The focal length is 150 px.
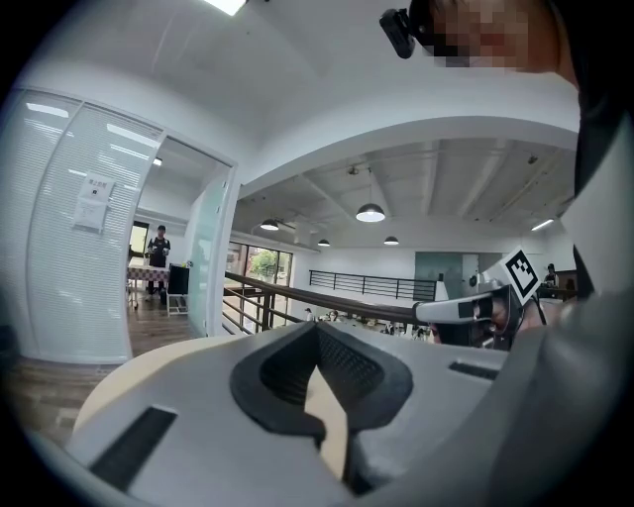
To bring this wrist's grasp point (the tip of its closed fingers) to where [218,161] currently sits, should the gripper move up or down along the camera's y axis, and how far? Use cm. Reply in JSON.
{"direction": "up", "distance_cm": 114.9}

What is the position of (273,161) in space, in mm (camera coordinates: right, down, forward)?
(-467, -992, 1508)

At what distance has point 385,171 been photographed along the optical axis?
3424mm

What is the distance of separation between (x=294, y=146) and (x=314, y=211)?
450.6 cm

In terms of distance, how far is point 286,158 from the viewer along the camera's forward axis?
4.501 feet

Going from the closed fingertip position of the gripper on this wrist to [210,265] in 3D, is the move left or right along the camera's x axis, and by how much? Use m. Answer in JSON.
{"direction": "left", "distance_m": 1.221}

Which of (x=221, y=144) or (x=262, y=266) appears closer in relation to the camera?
(x=221, y=144)

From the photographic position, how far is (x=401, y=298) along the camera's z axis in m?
5.87

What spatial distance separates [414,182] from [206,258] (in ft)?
16.63

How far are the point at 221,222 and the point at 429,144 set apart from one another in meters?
3.89

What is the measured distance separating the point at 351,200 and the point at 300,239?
7.309ft

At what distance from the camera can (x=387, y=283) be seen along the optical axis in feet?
20.46

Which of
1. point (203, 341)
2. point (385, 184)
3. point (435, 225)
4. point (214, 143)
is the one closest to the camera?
point (203, 341)

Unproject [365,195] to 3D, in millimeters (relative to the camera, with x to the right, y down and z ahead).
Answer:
(1614, -1781, 4591)

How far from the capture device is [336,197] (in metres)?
4.83

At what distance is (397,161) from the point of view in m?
3.00

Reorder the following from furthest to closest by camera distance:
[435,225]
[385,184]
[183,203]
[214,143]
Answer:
[435,225] > [385,184] > [183,203] > [214,143]

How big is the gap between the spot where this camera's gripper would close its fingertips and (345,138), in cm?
130.5

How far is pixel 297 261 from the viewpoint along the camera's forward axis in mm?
7767

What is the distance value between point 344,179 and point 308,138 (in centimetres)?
289.5

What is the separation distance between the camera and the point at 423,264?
5.53m

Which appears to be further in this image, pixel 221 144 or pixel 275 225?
pixel 275 225

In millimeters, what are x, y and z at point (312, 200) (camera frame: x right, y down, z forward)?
(-104, -1735, 5079)

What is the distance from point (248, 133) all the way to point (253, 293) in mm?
5685

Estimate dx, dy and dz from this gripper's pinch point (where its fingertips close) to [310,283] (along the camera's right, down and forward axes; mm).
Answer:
(-292, 1871, 8279)

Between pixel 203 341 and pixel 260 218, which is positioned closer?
pixel 203 341

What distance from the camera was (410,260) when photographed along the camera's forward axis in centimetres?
578.4
